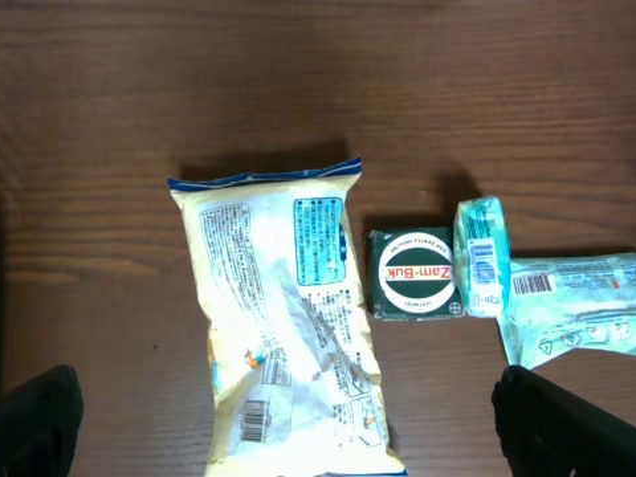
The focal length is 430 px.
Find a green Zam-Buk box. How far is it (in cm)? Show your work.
Pixel: (411, 282)
Endpoints: (412, 230), (417, 320)
Apparent size = sqrt((417 - 412)^2 + (320 - 230)^2) = 90 px
True size ≈ 6.2 cm
Depth = focal length * true size / apparent size = 430 * 6.2 / 90 = 29.6 cm
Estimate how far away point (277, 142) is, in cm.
33.4
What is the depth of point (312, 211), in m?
0.292
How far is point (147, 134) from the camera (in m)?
0.335
